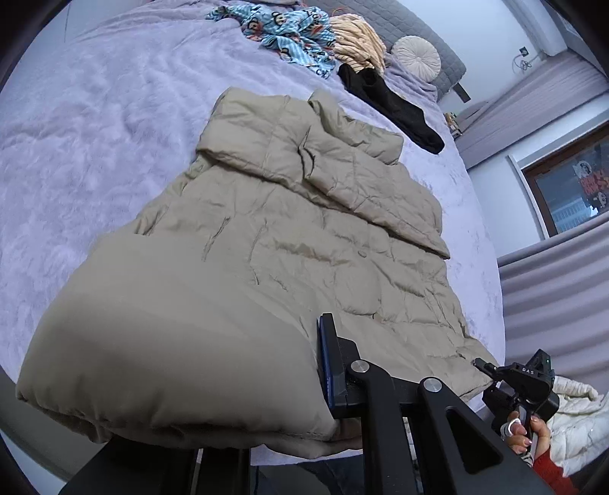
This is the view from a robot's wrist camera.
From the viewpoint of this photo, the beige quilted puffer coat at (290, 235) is 26.5 cm away.
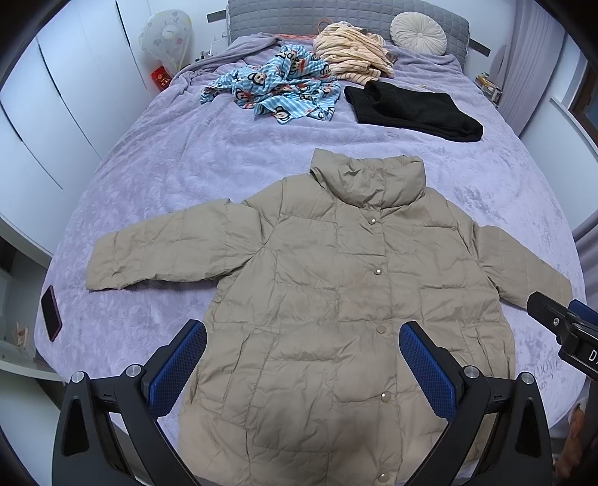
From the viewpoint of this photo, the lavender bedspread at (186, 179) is 49.1 cm away.
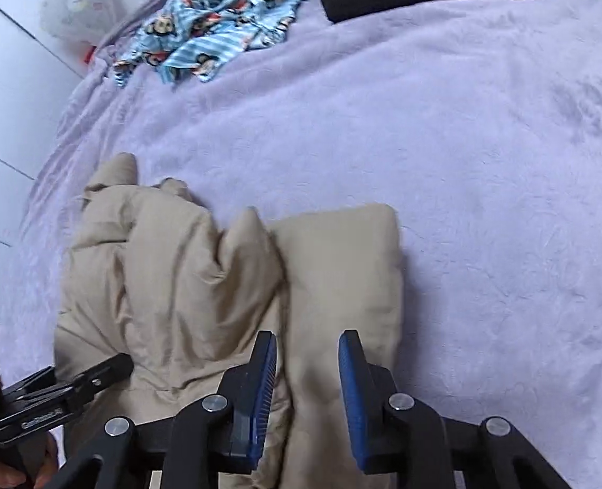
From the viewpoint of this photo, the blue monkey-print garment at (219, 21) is 53.3 cm away.
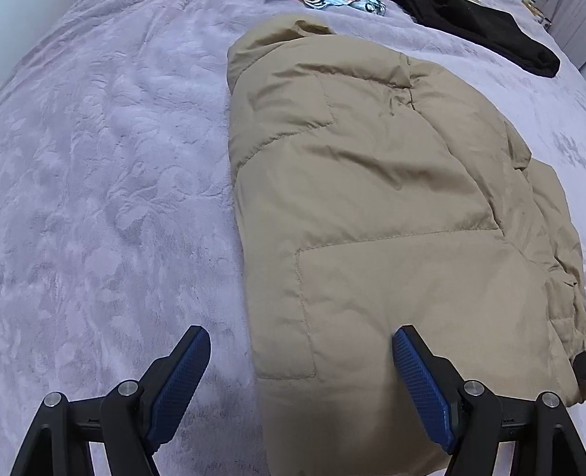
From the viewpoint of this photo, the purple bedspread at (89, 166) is 25.0 cm away.
